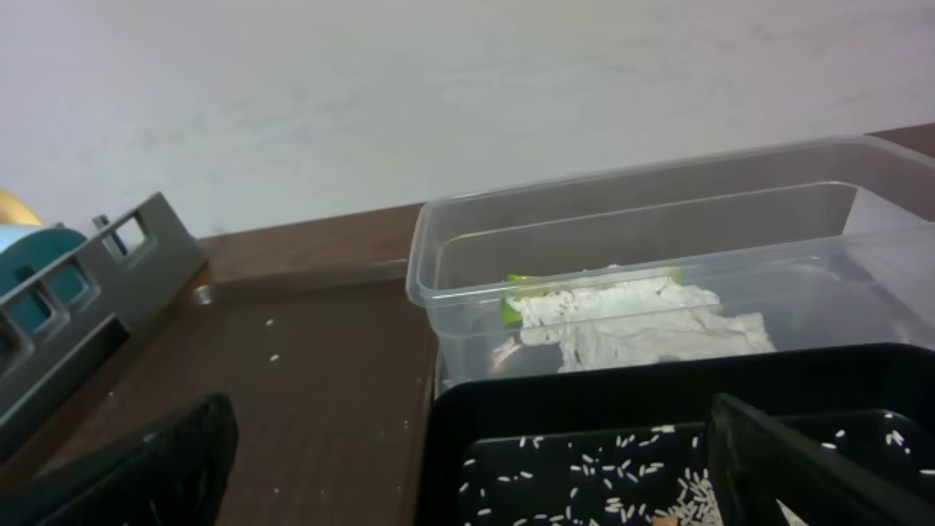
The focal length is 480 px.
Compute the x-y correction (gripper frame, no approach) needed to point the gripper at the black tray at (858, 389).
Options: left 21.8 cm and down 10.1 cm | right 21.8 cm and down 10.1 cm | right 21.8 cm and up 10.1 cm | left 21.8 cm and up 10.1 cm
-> right 21.8 cm and down 10.1 cm
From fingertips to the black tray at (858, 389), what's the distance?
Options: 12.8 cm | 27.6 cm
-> 27.6 cm
